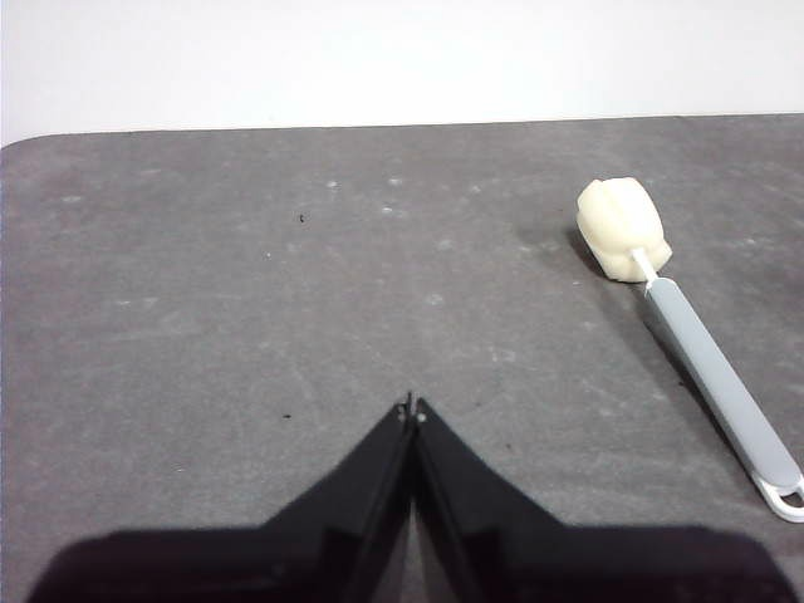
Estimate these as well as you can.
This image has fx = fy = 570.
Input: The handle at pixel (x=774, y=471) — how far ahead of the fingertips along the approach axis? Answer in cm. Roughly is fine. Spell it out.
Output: Ten centimetres
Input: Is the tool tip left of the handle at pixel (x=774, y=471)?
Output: Yes
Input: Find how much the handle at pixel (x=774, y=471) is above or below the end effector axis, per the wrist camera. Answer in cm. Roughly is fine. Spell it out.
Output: Down nine centimetres
